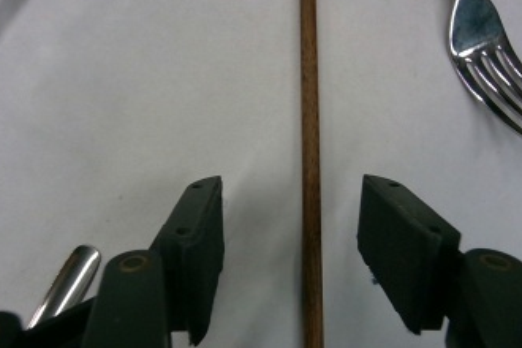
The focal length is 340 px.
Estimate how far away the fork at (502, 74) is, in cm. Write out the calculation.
True size ≈ 2.2 cm
Endpoints: (474, 97), (520, 61)
Size in pixels = √((520 − 474)² + (97 − 61)²) = 58 px
Distance from the camera = focal length × true size ÷ size in pixels = 340 × 2.2 ÷ 58 = 12.9 cm
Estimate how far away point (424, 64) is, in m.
0.129
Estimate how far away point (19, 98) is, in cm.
12.1
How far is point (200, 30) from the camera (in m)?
0.125
